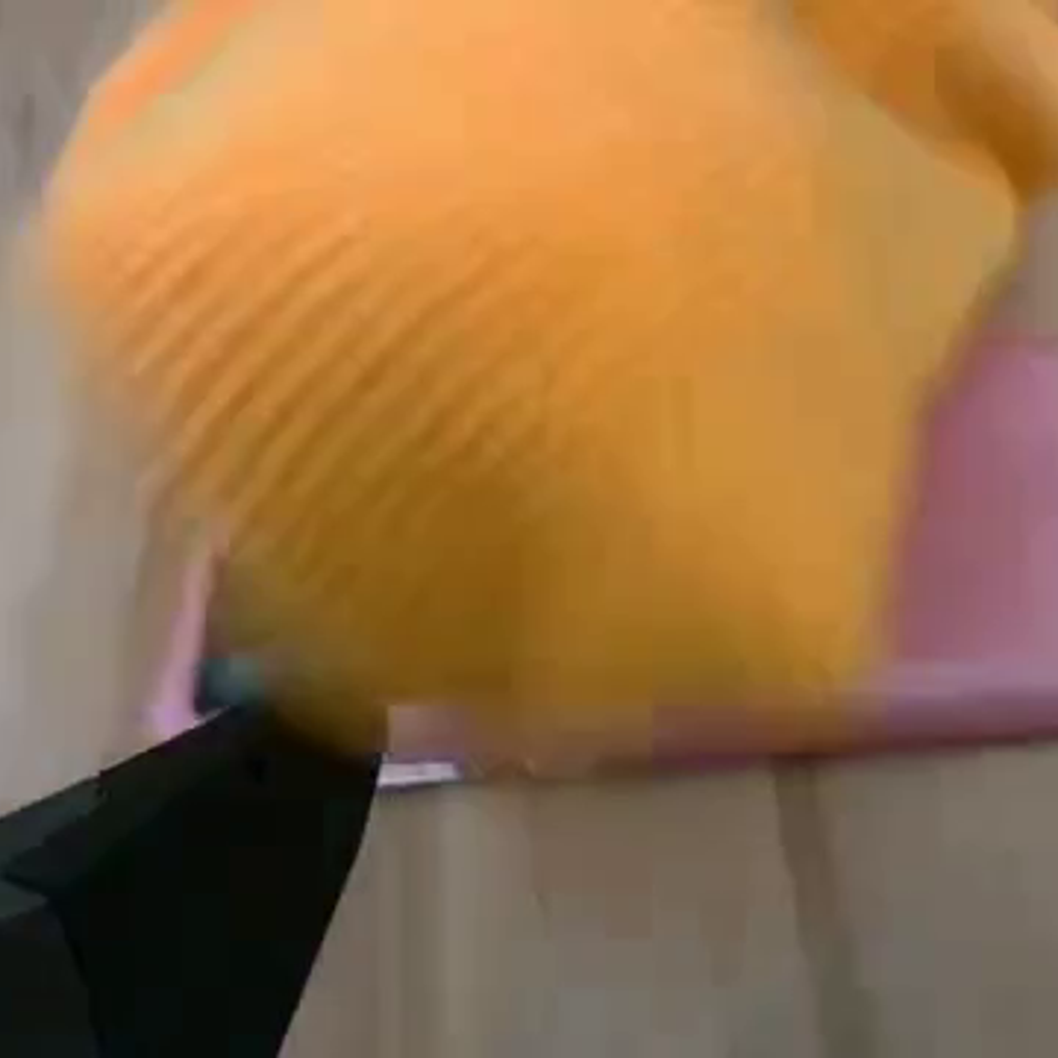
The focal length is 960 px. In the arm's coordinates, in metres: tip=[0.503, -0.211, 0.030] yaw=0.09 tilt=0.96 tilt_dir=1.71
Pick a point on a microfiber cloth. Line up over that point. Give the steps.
Microfiber cloth: at (524, 268)
Spot straight below the gripper: (748, 704)
Offset right in the picture ~ -0.016 m
Offset up in the picture ~ 0.009 m
Picture right, in the arm's axes = (cos(yaw), sin(yaw)) = (cos(0.09), sin(0.09)) = (0.996, 0.090)
Picture up, in the arm's axes = (-sin(yaw), cos(yaw)) = (-0.090, 0.996)
Move = offset right * picture right + offset up * picture up = -0.016 * (0.996, 0.090) + 0.009 * (-0.090, 0.996) = (-0.017, 0.008) m
New position = tip + move = (0.503, -0.211) + (-0.017, 0.008) = (0.486, -0.203) m
Distance to move = sqrt((-0.017)**2 + 0.008**2) = 0.019 m
Lined up already (within 0.02 m)? 0.019 < 0.02, so yes
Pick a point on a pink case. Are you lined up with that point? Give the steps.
Pink case: at (1021, 568)
Spot straight below the gripper: (748, 704)
Offset right in the picture ~ 0.045 m
Offset up in the picture ~ 0.036 m
Picture right, in the arm's axes = (cos(yaw), sin(yaw)) = (cos(0.09), sin(0.09)) = (0.996, 0.090)
Picture up, in the arm's axes = (-sin(yaw), cos(yaw)) = (-0.090, 0.996)
Move = offset right * picture right + offset up * picture up = 0.045 * (0.996, 0.090) + 0.036 * (-0.090, 0.996) = (0.042, 0.040) m
New position = tip + move = (0.503, -0.211) + (0.042, 0.040) = (0.545, -0.171) m
Distance to move = sqrt(0.042**2 + 0.040**2) = 0.058 m
Lined up (within 0.02 m)? 0.058 >= 0.02, so no
